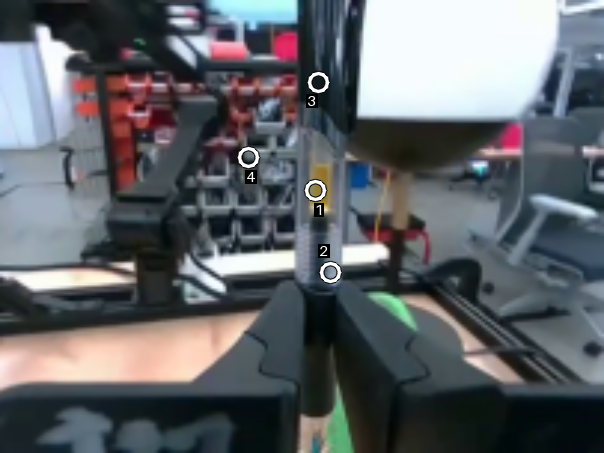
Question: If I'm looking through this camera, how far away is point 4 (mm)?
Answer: 2029 millimetres

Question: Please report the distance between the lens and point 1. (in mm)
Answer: 90 millimetres

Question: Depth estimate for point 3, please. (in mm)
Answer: 83 millimetres

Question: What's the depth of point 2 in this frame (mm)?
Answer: 95 millimetres

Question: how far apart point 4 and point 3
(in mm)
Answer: 1990 millimetres

